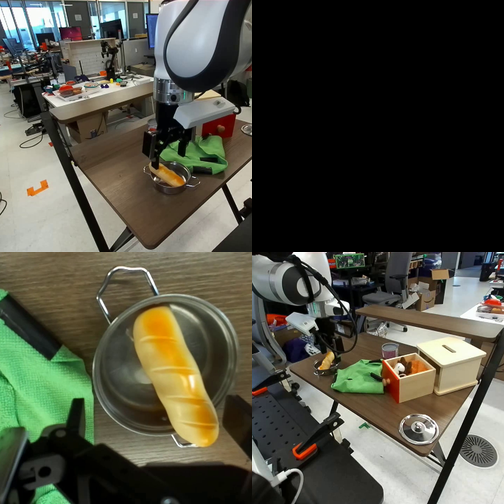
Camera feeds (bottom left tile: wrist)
the depth at the yellow-brown bread roll located at (x=175, y=374)?
(a) 33.2 cm
(b) 16.5 cm
b
Please report how much more distance separates the camera from the point at (x=151, y=294) than from the point at (x=192, y=467).
(a) 19.0 cm
(b) 9.0 cm
(c) 2.0 cm
(d) 4.2 cm
b
I want to know how far the small steel pot located at (x=112, y=391) is from the camera.
(a) 30.8 cm
(b) 20.0 cm
b
Say the depth of the point at (x=137, y=333).
(a) 17.5 cm
(b) 8.3 cm
a
Check whether the distance from the camera to the point at (x=102, y=304) is below 11 cm.
(a) Yes
(b) No
b
How much is the distance from the point at (x=192, y=467) to the yellow-brown bread roll located at (x=175, y=374)?
(a) 5.2 cm
(b) 7.8 cm
b
Is the point at (x=96, y=475) more distant from the camera than 6 cm?
(a) No
(b) Yes
b
Tell me the distance from the viewpoint to the point at (x=130, y=380).
(a) 32.6 cm
(b) 7.8 cm
(c) 12.5 cm
(d) 20.2 cm
d
